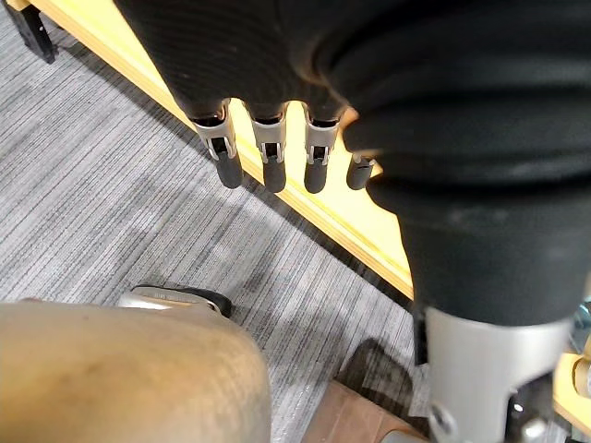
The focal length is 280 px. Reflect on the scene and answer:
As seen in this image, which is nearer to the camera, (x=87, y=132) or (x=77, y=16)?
(x=77, y=16)

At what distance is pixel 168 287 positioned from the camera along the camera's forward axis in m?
0.509

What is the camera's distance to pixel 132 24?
60mm

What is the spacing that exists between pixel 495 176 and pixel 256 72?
0.194 feet

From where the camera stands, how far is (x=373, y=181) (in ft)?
0.224

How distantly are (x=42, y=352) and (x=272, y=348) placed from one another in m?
0.511

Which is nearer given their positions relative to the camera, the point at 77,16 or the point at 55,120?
the point at 77,16

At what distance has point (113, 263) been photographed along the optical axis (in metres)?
0.484

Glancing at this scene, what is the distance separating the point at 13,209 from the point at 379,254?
1.981 feet

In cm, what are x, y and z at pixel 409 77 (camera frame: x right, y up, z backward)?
(1.8, 2.6, -4.8)

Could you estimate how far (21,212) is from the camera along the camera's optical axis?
1.469 ft

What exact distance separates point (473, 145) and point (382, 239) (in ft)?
1.434

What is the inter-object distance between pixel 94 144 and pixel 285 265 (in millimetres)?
420

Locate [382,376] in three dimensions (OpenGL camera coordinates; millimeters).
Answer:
(185, -338, -645)

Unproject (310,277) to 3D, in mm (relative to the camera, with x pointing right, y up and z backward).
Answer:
(17, -103, -612)

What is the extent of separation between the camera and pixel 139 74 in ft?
1.330

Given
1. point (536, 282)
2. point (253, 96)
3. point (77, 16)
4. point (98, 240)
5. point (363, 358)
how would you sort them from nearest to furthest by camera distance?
point (536, 282)
point (253, 96)
point (77, 16)
point (98, 240)
point (363, 358)

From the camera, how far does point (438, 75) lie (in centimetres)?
4.5

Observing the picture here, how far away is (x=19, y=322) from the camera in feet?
0.325

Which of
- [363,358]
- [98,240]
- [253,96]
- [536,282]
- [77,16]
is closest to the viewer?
[536,282]

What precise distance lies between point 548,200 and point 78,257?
59.8cm

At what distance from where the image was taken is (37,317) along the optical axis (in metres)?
0.105
